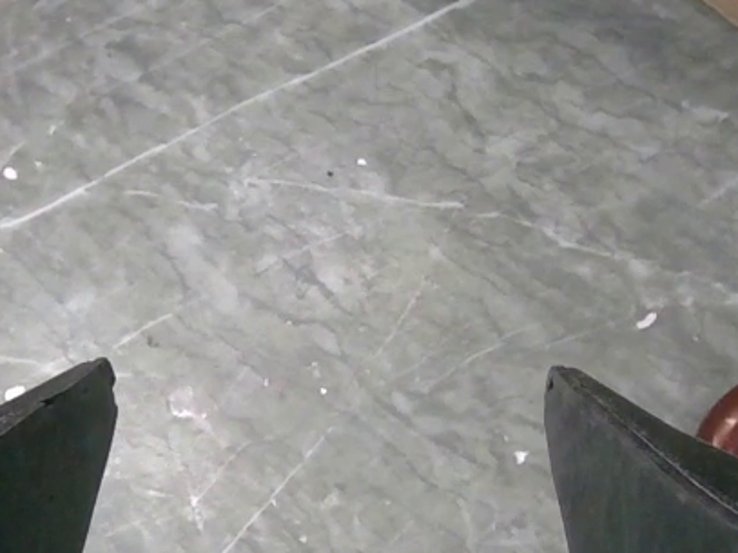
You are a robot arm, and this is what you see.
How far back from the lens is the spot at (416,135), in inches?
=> 12.9 inches
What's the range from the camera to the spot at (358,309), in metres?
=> 0.315 metres
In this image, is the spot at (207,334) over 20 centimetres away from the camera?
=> Yes
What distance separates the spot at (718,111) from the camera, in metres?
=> 0.303 metres
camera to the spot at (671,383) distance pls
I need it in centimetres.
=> 28.2 centimetres
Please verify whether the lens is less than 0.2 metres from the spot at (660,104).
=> No
